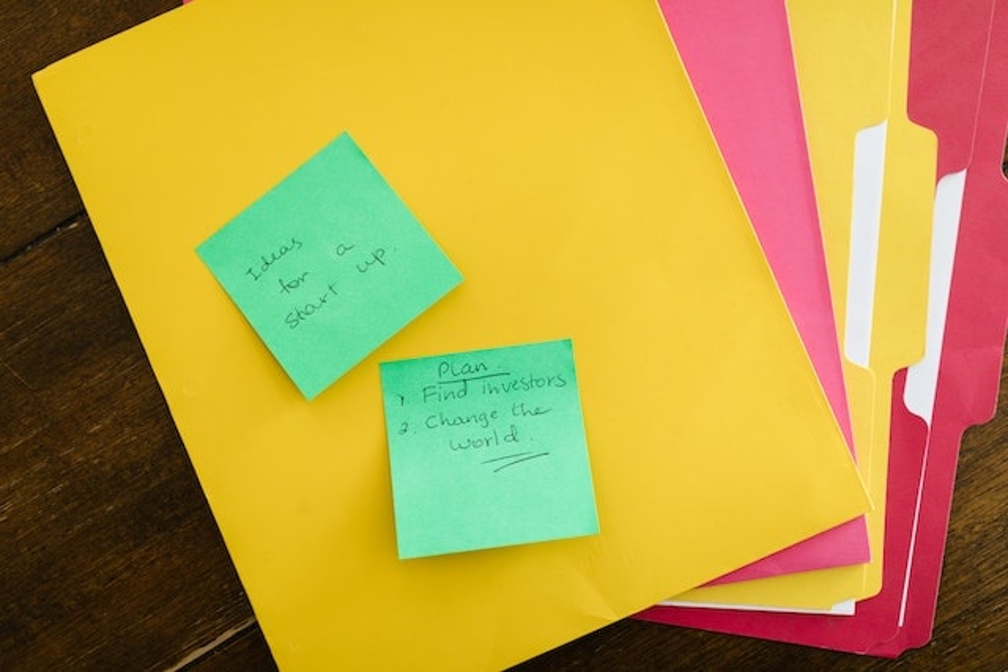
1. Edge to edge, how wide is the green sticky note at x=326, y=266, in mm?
It's about 75 millimetres across.
